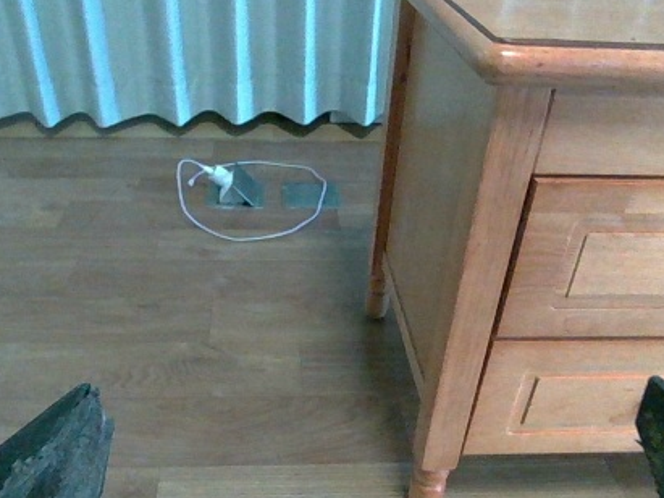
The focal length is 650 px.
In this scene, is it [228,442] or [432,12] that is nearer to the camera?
[432,12]

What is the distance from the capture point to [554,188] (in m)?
0.47

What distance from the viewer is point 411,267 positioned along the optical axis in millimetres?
724

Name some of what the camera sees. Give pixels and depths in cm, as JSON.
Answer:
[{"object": "floor", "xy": [29, 304], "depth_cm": 96.2}]

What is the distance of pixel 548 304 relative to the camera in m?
0.53

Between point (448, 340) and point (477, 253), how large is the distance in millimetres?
88

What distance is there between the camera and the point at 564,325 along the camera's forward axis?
1.786 feet

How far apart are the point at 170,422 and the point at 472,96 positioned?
1.780 ft

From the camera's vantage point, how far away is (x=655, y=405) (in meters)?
0.10

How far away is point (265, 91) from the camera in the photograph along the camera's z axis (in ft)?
4.98

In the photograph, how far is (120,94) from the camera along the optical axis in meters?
1.49

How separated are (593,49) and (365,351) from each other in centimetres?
59.4

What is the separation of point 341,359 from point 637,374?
1.379 feet

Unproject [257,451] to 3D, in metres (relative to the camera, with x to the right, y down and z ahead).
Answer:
(-0.089, 0.243, 0.758)

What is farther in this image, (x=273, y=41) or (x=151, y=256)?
(x=273, y=41)

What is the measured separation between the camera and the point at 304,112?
5.009 ft

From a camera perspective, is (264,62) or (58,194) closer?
(58,194)

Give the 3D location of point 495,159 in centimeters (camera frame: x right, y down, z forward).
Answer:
(11.2, -6.1, 45.4)
